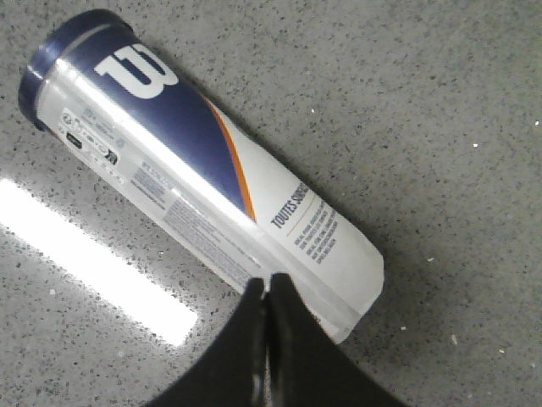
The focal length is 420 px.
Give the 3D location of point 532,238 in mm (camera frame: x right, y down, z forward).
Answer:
(194, 33, 309)

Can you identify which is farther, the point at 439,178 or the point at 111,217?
the point at 439,178

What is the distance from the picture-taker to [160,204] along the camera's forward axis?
22.3 centimetres

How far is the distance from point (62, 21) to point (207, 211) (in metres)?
0.174

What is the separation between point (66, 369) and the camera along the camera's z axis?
10.32 inches

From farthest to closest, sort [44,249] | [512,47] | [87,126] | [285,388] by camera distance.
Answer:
[512,47] > [44,249] > [87,126] > [285,388]

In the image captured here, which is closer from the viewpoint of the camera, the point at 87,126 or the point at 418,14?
the point at 87,126

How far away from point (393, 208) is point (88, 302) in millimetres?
214

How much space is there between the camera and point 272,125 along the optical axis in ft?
0.957

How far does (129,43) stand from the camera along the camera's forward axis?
0.216m

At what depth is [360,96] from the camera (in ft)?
0.991

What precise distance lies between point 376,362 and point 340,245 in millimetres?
115

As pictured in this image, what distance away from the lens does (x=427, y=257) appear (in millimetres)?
297

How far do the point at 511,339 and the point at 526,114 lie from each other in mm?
166

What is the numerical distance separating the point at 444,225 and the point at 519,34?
0.529 ft

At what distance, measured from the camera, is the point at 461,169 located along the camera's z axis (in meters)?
0.307

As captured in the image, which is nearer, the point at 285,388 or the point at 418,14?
the point at 285,388

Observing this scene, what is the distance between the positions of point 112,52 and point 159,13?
9.5cm

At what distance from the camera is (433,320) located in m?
0.293

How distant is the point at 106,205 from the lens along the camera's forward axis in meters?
0.273

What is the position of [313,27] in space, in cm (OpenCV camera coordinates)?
(3.3, -12.0, 30.2)

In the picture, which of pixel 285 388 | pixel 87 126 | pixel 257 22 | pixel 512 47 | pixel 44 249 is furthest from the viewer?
pixel 512 47

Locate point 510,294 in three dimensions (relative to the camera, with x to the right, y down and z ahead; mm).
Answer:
(174, 72, 302)
